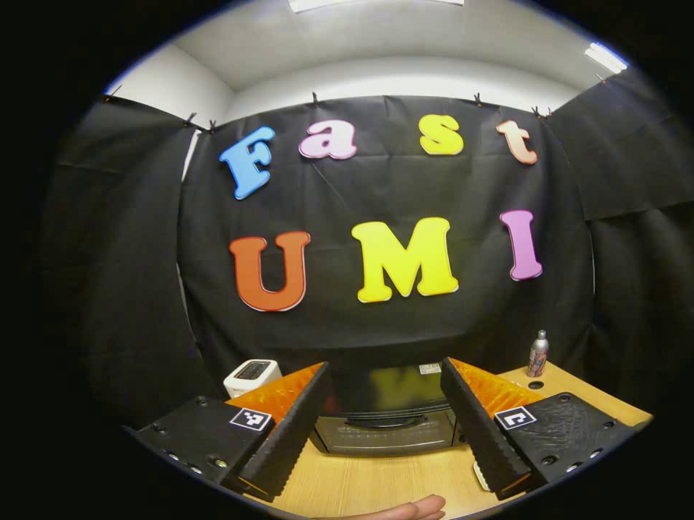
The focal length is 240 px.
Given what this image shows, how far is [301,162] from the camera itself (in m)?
0.771

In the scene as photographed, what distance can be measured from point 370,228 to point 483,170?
0.496 m

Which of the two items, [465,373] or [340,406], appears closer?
[465,373]

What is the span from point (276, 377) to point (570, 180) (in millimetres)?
1330

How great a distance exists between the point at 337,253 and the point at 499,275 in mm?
537

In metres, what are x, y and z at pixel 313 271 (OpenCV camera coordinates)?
(-0.108, 0.042, 0.728)

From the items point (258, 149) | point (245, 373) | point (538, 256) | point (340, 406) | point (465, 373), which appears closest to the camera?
point (465, 373)

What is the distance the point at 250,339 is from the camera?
0.736 m

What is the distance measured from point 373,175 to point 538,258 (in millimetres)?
690

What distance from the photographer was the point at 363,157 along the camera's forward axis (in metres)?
0.753

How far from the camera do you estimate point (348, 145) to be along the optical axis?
0.770 metres

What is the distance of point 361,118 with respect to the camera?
771 mm

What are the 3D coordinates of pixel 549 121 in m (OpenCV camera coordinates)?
(0.887, -0.768, 0.560)

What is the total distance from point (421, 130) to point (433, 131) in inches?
1.95

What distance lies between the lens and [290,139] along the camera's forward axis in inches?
30.73

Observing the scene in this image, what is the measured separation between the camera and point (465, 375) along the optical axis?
104 millimetres

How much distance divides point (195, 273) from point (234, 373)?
46.6 cm

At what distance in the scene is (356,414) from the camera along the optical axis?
0.958 feet

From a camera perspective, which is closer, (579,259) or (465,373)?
(465,373)

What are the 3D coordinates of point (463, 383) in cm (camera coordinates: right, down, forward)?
(5.9, 7.6, 9.5)

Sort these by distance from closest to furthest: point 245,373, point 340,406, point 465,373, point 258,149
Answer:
point 465,373
point 340,406
point 245,373
point 258,149

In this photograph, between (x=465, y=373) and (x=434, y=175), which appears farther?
(x=434, y=175)

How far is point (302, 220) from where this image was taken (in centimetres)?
75.9
